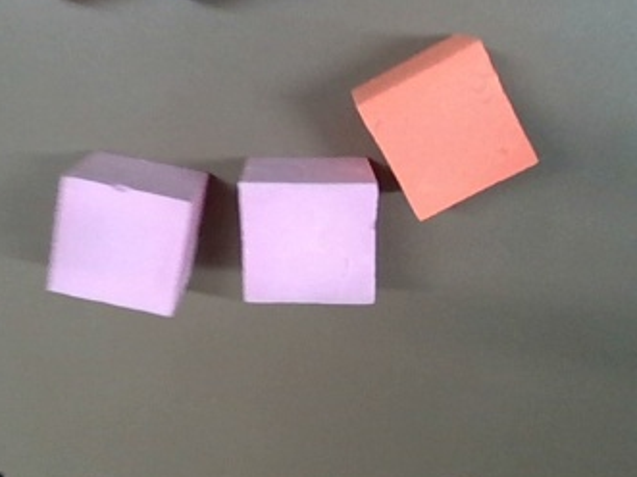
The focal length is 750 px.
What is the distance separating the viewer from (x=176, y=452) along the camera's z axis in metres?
0.454

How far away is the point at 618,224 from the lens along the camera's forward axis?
0.410 m

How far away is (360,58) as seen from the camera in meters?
0.384

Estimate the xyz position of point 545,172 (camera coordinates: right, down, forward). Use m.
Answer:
(0.119, -0.035, 0.402)

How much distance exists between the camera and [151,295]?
35.8 cm

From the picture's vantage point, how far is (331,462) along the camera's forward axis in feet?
1.495

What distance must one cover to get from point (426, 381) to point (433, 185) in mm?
144

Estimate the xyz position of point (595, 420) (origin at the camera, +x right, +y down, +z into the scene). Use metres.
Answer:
(0.162, 0.107, 0.446)

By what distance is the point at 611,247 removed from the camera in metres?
0.414

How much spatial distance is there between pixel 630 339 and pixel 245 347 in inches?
8.59

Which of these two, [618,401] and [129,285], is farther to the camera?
[618,401]

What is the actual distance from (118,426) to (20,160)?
0.557 ft

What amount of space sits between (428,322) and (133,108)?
0.659ft

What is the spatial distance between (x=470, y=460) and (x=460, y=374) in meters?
0.059

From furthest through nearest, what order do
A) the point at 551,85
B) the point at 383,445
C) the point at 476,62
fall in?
1. the point at 383,445
2. the point at 551,85
3. the point at 476,62

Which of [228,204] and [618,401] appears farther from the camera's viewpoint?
[618,401]

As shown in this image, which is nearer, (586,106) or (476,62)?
(476,62)

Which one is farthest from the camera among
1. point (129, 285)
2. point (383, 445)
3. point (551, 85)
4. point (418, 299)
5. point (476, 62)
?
point (383, 445)

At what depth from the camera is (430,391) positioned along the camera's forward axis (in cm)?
44.1

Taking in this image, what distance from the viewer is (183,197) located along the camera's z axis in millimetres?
349

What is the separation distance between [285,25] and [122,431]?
0.259m

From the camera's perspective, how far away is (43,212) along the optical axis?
407 millimetres

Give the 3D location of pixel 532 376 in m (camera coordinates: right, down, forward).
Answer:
(0.122, 0.079, 0.438)
